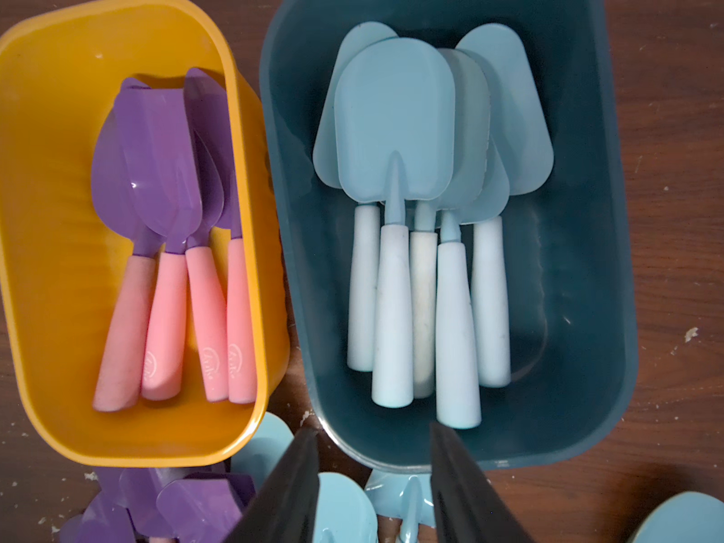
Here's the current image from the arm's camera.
### Which is the more distant of pixel (442, 517) and pixel (550, 127)?
pixel (550, 127)

### How far away does pixel (480, 132) sit from the point where this was shot?
approx. 18.2 centimeters

### I'd like the distance from the camera to pixel (683, 196).
approx. 20.8 centimeters

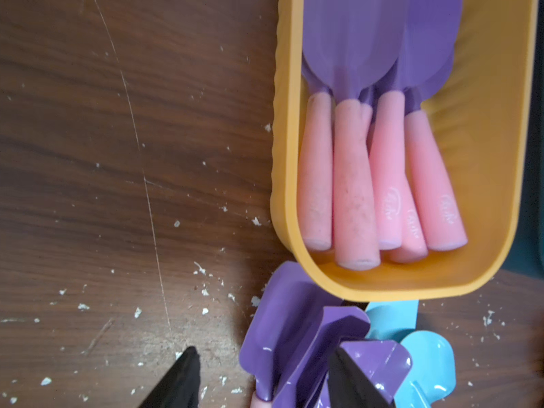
### How far away does pixel (139, 317) sit from the point where this was shot?
approx. 15.0 centimeters

### I'd like the distance from the camera to pixel (393, 94).
approx. 17.4 centimeters

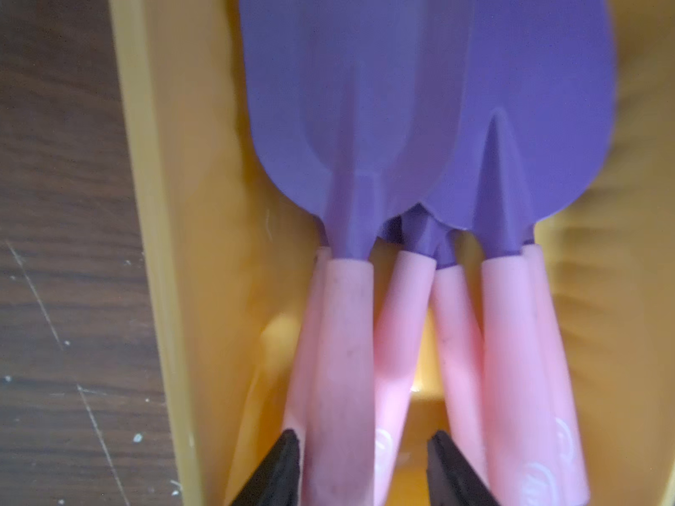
### How far away does pixel (618, 412) sit from the point where this was shot?
approx. 10.3 centimeters

### I'd like the distance from the camera to pixel (119, 415).
approx. 14.2 centimeters

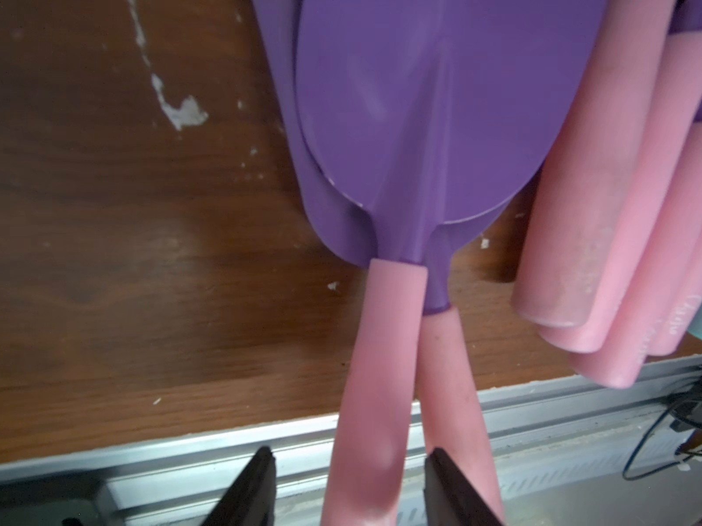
### How far away does pixel (152, 240) sit from the point where this was shot?
approx. 8.5 centimeters

### I'd like the distance from the camera to pixel (181, 422).
approx. 11.8 centimeters

